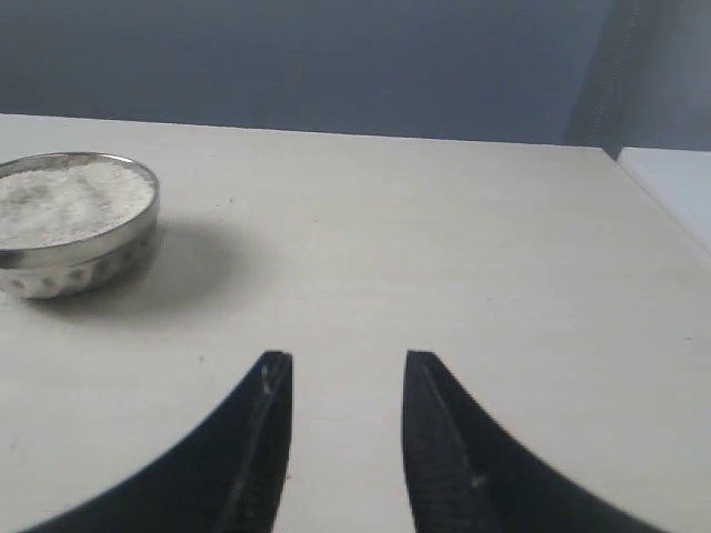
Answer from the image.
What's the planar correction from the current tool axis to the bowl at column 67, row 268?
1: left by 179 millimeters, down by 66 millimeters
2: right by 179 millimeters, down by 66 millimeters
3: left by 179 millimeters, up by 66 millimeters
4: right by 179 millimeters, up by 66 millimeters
1: left by 179 millimeters, down by 66 millimeters
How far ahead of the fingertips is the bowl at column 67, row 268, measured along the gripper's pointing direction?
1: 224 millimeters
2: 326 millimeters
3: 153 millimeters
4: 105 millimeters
1: 224 millimeters
